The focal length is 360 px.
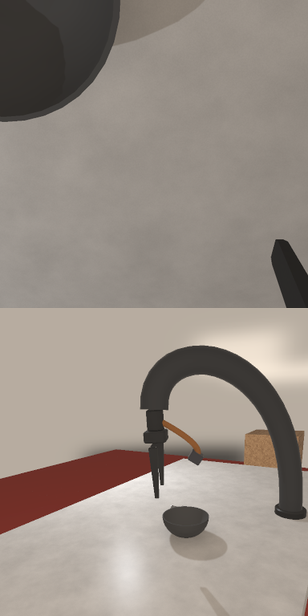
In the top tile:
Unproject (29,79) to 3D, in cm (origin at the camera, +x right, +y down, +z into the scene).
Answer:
(-7.2, -4.3, 20.6)

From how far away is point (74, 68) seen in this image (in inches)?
7.75

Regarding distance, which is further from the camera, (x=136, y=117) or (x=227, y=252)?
(x=227, y=252)

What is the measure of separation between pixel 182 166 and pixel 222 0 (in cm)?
11.6

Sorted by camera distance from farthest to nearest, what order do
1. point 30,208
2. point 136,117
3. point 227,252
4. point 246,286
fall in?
point 246,286 → point 227,252 → point 30,208 → point 136,117

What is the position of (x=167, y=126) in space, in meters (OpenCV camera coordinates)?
(0.009, -0.019, 0.250)

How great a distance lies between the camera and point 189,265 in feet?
1.06

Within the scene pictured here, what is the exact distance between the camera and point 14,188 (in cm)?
27.8

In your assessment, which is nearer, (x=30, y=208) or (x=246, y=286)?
(x=30, y=208)

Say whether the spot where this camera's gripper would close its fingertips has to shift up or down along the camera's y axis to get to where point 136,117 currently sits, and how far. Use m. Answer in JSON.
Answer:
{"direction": "up", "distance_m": 0.053}

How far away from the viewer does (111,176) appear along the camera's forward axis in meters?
0.27

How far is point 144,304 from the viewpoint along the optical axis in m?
0.35

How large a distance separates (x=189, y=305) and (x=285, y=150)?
0.612 feet

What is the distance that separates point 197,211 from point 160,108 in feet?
0.31

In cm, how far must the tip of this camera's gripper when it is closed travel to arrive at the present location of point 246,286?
26.8

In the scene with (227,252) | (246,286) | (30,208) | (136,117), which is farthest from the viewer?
(246,286)

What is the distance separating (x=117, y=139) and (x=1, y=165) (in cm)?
9.1

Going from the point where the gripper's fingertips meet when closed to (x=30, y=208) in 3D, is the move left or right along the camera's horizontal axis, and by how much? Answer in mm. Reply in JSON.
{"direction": "left", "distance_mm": 88}

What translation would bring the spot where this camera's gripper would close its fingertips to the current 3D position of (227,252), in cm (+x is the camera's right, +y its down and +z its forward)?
(7.5, 5.7, 20.8)

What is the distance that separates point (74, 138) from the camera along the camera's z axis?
25.4cm

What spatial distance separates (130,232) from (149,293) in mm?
80

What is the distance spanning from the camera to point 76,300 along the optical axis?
350mm

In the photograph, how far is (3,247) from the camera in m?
0.31

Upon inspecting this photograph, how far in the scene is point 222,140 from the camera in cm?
25.6

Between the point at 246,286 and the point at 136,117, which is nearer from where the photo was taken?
the point at 136,117

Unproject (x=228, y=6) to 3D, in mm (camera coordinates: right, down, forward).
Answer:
(43, -85, 209)

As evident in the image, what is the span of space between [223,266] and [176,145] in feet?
0.44
